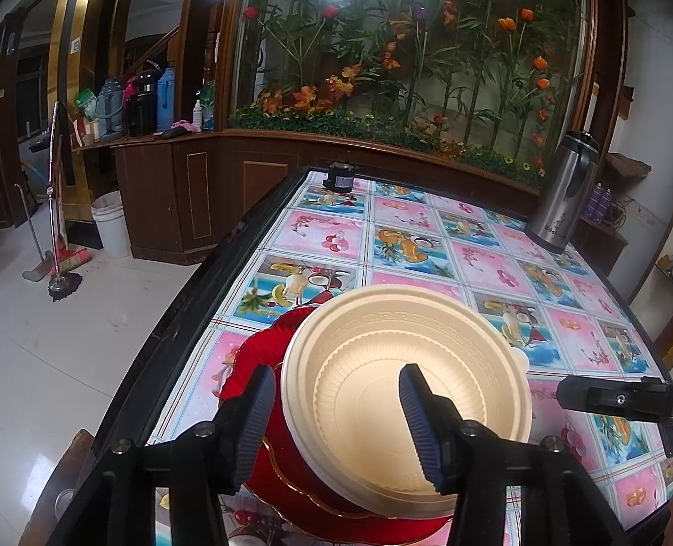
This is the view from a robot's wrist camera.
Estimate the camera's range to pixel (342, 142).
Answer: I'd say 50.1 in.
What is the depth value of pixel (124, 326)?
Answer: Somewhere near 44.7 in.
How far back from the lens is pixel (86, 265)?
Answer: I'd say 56.3 in.
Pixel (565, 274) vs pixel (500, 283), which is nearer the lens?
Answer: Pretty sure it's pixel (500, 283).
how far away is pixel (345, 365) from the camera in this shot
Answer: About 7.3 in.
